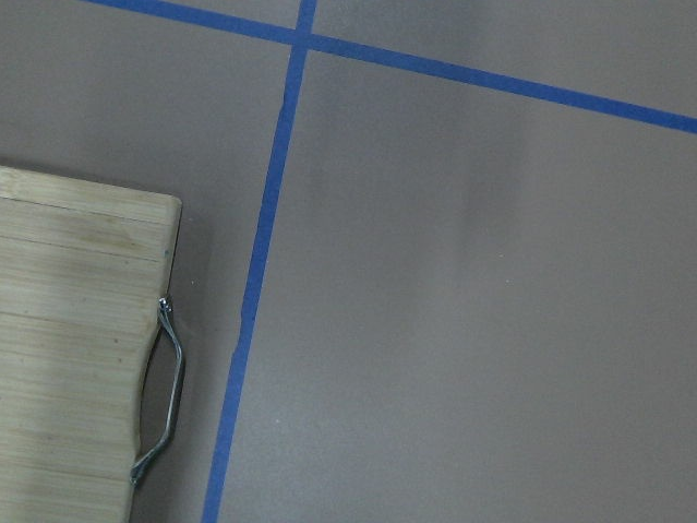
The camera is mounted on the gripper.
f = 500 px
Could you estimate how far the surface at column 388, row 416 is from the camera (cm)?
33.6 centimetres.
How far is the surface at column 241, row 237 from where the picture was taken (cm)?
32.7 centimetres.
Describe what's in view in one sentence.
A wooden board with a metal handle on its side sits at the left of a plain grey surface marked with crossing blue lines.
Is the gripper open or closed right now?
Can't tell, no gripper visible.
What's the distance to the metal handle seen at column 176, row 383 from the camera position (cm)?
32.1 centimetres.
